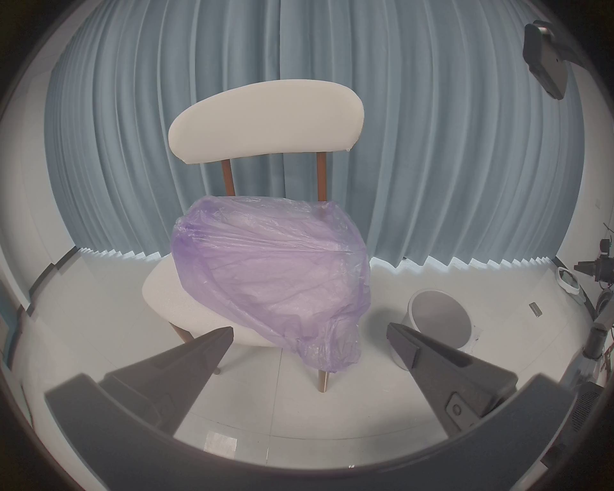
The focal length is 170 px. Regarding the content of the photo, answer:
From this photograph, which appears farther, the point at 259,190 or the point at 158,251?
the point at 158,251

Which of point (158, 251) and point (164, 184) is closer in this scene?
point (164, 184)

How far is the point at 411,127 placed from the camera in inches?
20.82

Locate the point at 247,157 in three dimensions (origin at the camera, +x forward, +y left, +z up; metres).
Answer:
(0.583, 0.233, 0.347)

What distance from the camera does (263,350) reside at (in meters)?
0.540

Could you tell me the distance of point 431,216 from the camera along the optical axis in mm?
717

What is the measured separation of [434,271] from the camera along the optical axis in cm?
85.0

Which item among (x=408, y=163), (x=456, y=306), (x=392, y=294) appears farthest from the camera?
(x=392, y=294)

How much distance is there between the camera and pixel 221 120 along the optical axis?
12.95 inches

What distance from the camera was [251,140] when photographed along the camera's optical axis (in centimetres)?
38.2

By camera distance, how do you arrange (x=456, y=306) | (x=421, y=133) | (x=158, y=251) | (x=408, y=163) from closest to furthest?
(x=456, y=306)
(x=421, y=133)
(x=408, y=163)
(x=158, y=251)

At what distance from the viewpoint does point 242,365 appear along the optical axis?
0.487 meters

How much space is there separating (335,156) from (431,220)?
58.9 cm

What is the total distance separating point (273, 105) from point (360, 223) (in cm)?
60.8

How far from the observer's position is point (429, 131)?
0.479m

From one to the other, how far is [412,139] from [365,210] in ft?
1.251

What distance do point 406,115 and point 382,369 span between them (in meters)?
0.996

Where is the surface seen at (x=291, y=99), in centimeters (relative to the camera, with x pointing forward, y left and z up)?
(29.3, 3.4, 32.7)

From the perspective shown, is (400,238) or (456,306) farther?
(400,238)

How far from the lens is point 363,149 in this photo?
602 millimetres

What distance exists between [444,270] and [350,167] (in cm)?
85.2

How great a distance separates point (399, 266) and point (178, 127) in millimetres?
1149

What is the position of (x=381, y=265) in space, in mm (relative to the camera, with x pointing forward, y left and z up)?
(917, -435, -117)
